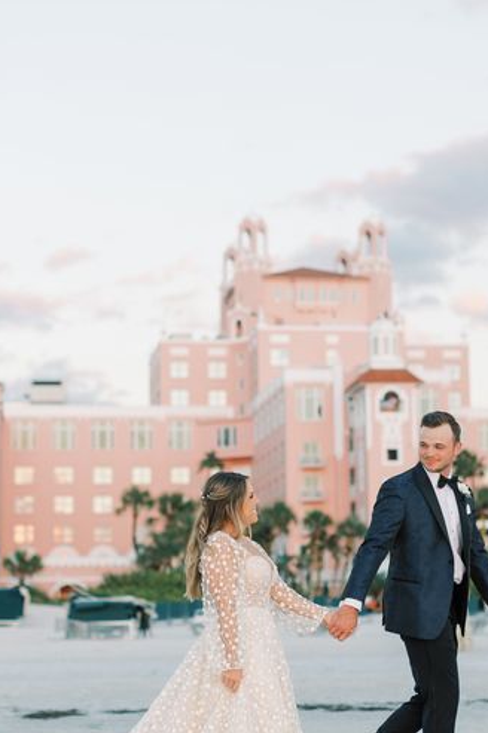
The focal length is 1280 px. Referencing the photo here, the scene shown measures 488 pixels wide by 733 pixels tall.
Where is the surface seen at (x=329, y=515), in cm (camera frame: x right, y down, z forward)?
(523, 910, 7772)

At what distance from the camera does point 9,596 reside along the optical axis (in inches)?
1704

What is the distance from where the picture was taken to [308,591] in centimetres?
6742

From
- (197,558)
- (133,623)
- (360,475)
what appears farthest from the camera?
(360,475)

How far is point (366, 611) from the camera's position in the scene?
51.0m

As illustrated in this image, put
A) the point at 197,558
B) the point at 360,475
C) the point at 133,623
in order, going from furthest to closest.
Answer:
the point at 360,475 → the point at 133,623 → the point at 197,558

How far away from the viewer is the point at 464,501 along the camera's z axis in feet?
20.1

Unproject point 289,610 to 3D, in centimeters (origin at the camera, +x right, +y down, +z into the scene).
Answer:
(20, 110, 571)

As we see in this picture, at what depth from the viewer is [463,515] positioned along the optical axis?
20.0ft

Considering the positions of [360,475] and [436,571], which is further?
[360,475]

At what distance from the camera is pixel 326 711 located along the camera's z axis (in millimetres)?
11305

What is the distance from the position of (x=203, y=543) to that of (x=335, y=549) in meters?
67.4

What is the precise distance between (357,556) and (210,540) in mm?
758

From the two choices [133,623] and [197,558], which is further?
[133,623]

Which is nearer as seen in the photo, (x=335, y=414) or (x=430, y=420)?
(x=430, y=420)

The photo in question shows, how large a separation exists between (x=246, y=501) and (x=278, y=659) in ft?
2.29

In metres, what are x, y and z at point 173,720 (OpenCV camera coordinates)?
(-0.30, 1.50, 5.37)

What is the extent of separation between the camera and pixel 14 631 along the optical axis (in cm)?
3812

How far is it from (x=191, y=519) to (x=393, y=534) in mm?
73301

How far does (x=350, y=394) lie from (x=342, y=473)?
16.3ft

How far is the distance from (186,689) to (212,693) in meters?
0.11

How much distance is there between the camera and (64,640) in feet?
106

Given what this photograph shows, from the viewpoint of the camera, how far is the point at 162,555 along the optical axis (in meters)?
74.8
